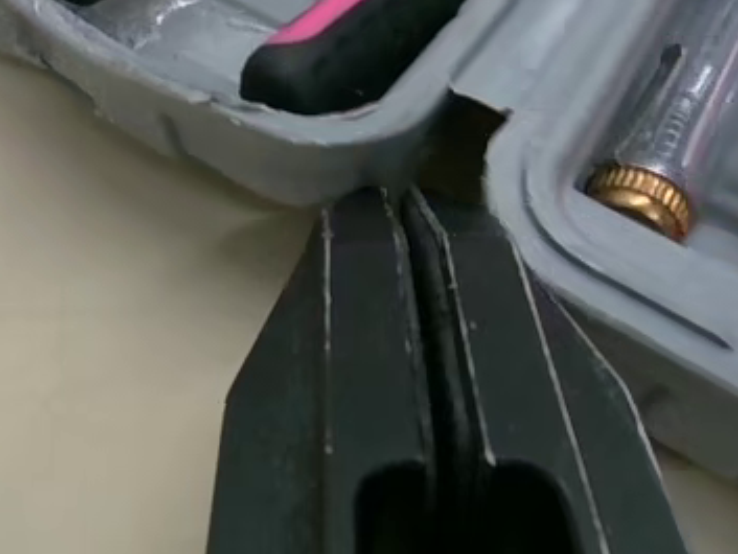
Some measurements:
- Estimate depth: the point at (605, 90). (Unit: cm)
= 9.5
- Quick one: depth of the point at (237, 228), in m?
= 0.103
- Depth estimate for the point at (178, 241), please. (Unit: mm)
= 103
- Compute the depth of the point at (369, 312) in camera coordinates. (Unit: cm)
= 6.6
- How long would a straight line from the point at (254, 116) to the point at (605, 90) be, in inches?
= 1.6
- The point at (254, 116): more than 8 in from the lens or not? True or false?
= False.
